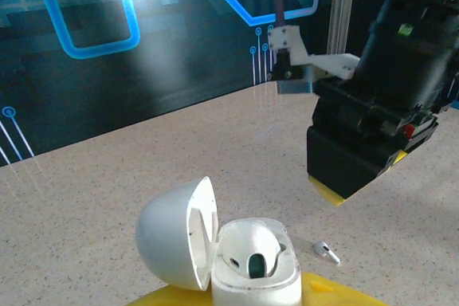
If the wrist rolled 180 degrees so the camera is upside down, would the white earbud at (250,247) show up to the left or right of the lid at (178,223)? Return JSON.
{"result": "left"}

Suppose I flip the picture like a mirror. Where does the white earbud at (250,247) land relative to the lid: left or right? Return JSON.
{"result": "left"}

